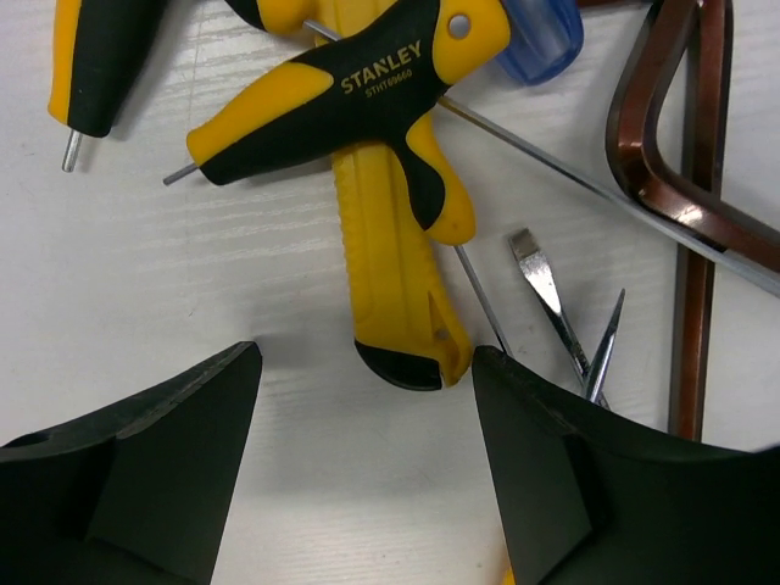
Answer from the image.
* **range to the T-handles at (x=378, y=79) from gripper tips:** 8 centimeters
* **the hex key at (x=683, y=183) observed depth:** 12 centimeters
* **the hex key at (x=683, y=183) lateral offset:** 8 centimeters to the right
